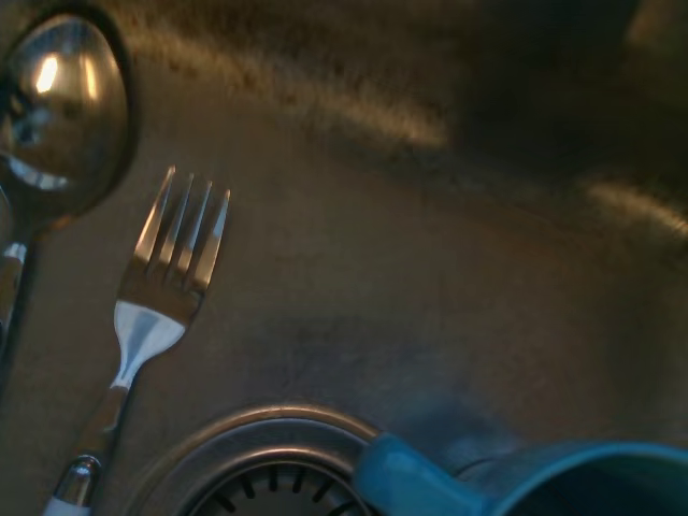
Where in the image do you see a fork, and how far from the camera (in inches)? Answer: (151, 312), 9.3 inches
